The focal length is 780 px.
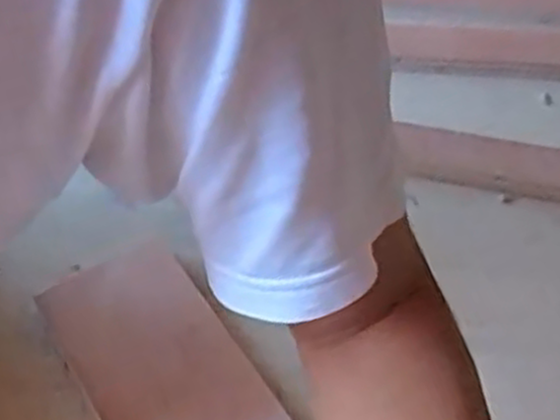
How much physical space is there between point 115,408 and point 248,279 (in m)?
0.235

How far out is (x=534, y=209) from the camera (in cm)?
59.3

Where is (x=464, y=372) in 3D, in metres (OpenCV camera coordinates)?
(0.080, 0.071, 0.351)

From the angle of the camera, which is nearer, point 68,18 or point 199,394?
point 68,18

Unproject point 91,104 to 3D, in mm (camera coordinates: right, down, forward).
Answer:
(-57, -32, 231)

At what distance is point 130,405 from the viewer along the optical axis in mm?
484

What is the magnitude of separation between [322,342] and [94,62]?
0.638 feet

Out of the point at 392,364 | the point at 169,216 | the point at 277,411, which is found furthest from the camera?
the point at 169,216

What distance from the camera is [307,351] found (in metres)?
0.372

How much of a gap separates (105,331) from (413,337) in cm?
23.5

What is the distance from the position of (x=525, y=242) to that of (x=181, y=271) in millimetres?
251

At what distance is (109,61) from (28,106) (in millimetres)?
28

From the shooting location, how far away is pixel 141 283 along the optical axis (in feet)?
1.720

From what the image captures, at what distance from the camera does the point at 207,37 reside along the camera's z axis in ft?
0.710

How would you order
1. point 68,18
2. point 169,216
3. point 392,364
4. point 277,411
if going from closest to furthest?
1. point 68,18
2. point 392,364
3. point 277,411
4. point 169,216

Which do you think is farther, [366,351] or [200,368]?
[200,368]

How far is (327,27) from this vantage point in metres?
0.241

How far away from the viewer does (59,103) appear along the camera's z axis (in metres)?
0.225

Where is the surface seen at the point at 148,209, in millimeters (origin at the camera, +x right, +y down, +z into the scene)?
(-92, 0, 541)

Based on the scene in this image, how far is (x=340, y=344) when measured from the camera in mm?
360

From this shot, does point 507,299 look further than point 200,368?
Yes

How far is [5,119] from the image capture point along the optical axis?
22.3 centimetres

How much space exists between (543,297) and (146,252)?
280 millimetres
